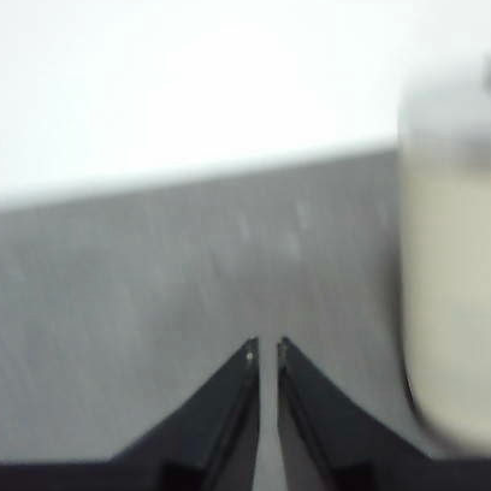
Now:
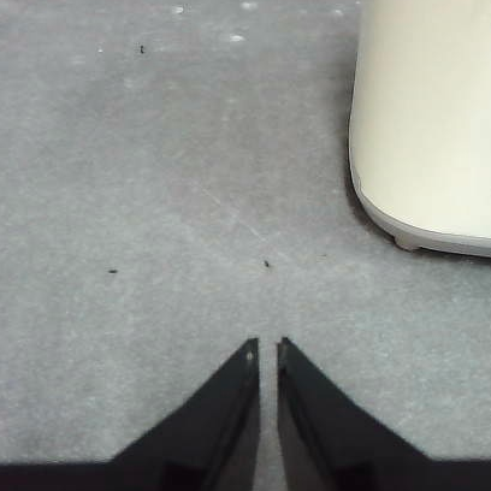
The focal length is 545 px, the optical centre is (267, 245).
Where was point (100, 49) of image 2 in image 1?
[187, 274]
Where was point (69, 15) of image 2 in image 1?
[160, 244]
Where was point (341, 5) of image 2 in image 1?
[384, 213]
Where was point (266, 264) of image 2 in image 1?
hidden
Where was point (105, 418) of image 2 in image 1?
out of view
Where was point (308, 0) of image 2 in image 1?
[355, 211]
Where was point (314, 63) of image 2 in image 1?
[366, 270]
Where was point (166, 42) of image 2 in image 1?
[240, 262]
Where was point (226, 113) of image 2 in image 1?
[296, 325]
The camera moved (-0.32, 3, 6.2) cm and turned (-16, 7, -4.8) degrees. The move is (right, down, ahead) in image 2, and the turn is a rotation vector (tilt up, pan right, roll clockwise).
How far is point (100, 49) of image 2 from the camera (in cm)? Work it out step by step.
In image 1: (187, 274)
Lens distortion: small
Corrected for the turn = (187, 274) rotated by (16, -7, 4.8) degrees = (118, 108)
Shift in y = 108 − 49 = 59 px
Pixels from centre = 108 − 245 = -137 px
Depth = (focal length × move down − pixels from centre × move ahead) ÷ shift = (545 × 3 − (-137) × 6.2) ÷ 59 = (1635 − (-849.4)) ÷ 59 = 2484.4 ÷ 59 = 42.1 cm
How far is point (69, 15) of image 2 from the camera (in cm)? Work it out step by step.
In image 1: (160, 244)
Lens distortion: small
Corrected for the turn = (160, 244) rotated by (16, -7, 4.8) degrees = (89, 72)
Shift in y = 72 − 15 = 57 px
Pixels from centre = 72 − 245 = -173 px
Depth = (focal length × move down − pixels from centre × move ahead) ÷ shift = (545 × 3 − (-173) × 6.2) ÷ 57 = (1635 − (-1072.6)) ÷ 57 = 2707.6 ÷ 57 = 47.5 cm
